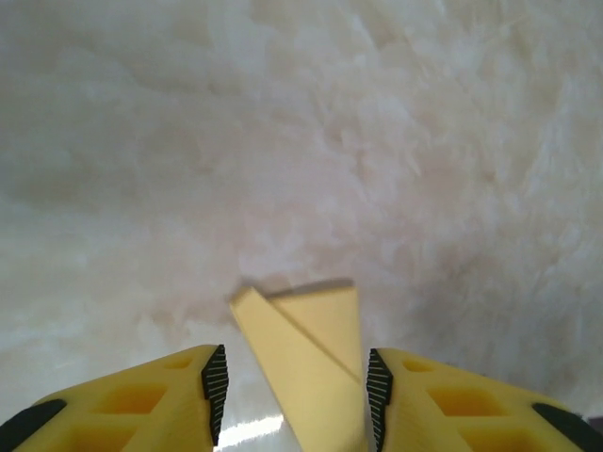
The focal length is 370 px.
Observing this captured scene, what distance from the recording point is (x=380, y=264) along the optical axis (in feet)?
0.80

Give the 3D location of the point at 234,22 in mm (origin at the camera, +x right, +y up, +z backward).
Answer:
(-33, 113, -201)

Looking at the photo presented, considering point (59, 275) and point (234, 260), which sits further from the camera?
point (234, 260)

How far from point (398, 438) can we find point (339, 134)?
187 millimetres

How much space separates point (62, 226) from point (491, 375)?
317 mm

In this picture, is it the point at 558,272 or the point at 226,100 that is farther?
the point at 558,272

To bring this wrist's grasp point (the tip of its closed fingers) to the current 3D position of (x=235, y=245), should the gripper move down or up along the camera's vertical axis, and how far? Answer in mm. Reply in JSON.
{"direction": "up", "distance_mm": 26}

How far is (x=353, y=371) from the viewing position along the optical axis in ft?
0.73

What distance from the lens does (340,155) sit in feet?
0.76

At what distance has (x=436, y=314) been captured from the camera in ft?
0.88

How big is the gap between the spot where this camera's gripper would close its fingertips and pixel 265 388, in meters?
0.12

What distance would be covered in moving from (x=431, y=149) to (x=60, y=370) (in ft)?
0.85

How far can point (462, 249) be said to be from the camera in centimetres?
28.3

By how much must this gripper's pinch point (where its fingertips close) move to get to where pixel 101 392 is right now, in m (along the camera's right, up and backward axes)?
(-0.037, 0.004, 0.026)

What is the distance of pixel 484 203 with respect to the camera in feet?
0.98

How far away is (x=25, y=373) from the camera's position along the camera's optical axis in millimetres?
154

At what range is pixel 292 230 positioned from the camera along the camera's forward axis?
0.21 meters

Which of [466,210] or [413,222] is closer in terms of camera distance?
[413,222]

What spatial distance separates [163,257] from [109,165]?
50 mm

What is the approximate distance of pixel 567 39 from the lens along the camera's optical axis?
36.7 cm

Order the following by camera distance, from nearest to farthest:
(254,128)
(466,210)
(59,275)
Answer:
1. (59,275)
2. (254,128)
3. (466,210)

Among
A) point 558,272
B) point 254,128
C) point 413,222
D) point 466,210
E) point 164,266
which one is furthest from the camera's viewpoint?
point 558,272

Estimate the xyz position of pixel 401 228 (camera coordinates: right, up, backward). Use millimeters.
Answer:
(73, 1, -254)

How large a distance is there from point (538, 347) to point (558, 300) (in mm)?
52

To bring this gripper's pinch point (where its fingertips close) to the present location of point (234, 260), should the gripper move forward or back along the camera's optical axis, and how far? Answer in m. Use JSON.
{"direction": "forward", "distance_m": 0.104}

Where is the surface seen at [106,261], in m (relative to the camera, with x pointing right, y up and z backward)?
(-0.086, -0.015, -0.169)

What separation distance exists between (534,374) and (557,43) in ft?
1.03
